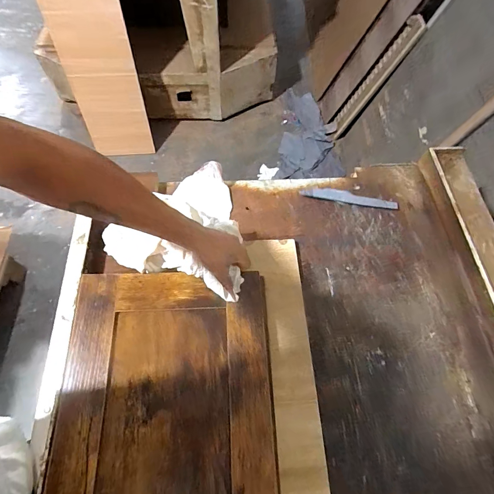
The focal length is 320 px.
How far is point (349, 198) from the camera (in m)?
0.70
